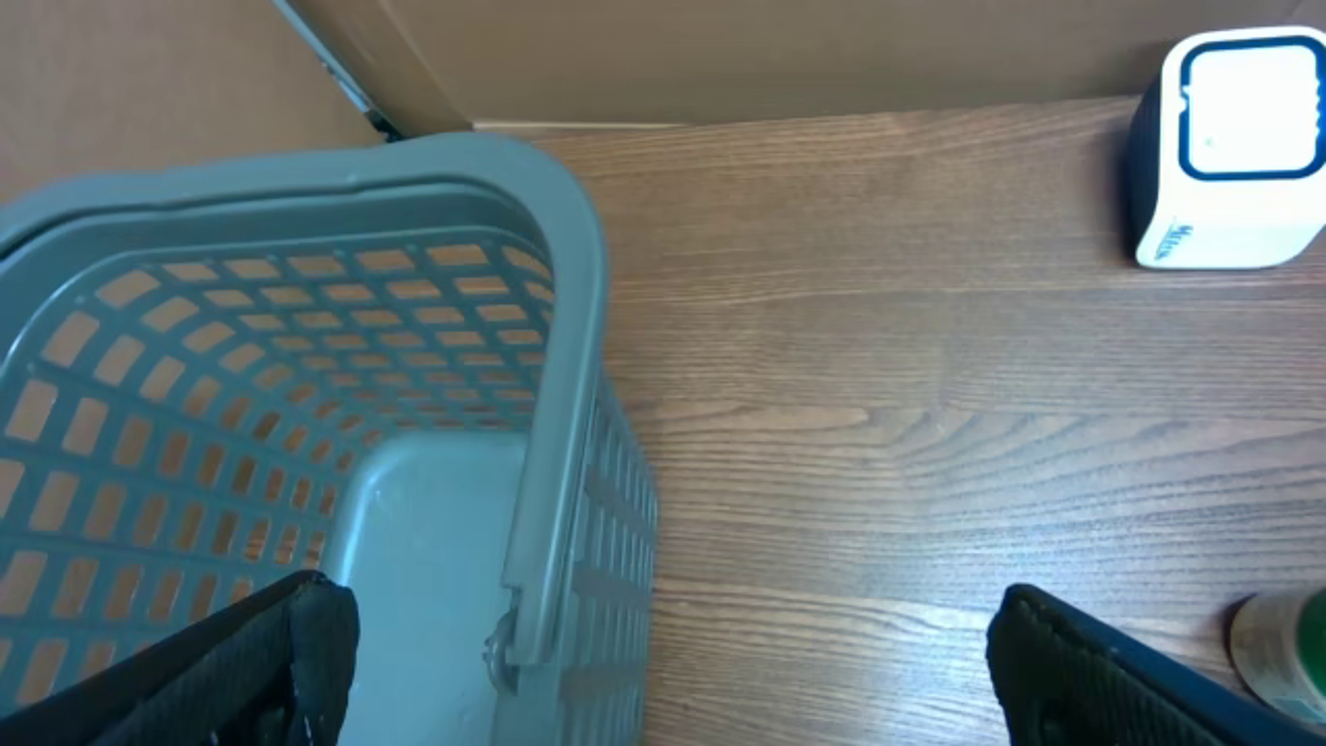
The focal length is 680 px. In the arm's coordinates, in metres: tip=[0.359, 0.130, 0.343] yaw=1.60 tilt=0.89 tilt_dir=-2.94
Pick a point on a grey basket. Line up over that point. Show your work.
Grey basket: at (286, 340)
Going straight down, the gripper lands at: (785, 661)
Offset right in the picture ≈ -0.253 m
Offset up in the picture ≈ 0.159 m
Picture right, in the arm's axes = (cos(yaw), sin(yaw)) = (cos(1.60), sin(1.60)) = (-0.029, 1.000)
Picture up, in the arm's axes = (-sin(yaw), cos(yaw)) = (-1.000, -0.029)
Move = offset right * picture right + offset up * picture up = -0.253 * (-0.029, 1.000) + 0.159 * (-1.000, -0.029) = (-0.152, -0.258) m
New position = tip + move = (0.359, 0.130) + (-0.152, -0.258) = (0.207, -0.128) m
Length of the move = sqrt((-0.152)^2 + (-0.258)^2) = 0.299 m
Lined up before the move (within 0.02 m)? 0.299 >= 0.02, so no
